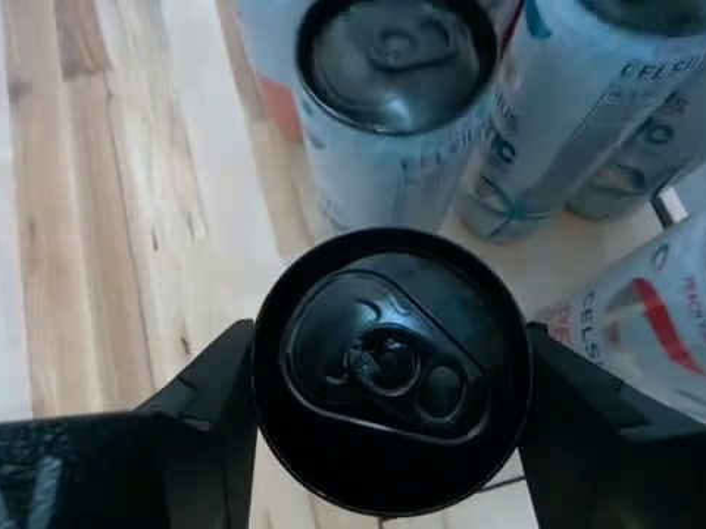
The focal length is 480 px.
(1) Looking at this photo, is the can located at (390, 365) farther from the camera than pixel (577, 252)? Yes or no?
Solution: No
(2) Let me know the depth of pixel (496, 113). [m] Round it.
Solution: Around 0.19 meters
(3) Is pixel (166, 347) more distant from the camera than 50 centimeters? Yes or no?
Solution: No
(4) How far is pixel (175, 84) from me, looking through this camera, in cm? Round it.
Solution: Around 37 centimeters
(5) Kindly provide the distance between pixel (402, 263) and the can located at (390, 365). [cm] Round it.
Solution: Around 2 centimeters
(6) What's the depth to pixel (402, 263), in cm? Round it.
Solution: Around 10 centimeters
